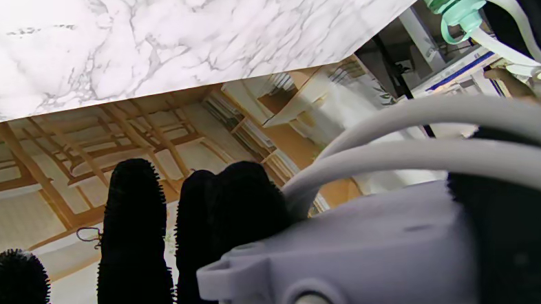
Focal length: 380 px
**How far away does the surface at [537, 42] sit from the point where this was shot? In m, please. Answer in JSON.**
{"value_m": 0.820}

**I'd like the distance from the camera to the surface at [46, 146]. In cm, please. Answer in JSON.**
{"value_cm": 68.1}

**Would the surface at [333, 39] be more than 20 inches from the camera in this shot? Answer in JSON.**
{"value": true}

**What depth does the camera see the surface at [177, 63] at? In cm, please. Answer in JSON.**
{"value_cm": 48.2}

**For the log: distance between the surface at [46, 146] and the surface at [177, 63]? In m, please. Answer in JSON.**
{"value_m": 0.384}

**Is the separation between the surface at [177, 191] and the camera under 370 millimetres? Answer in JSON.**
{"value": false}

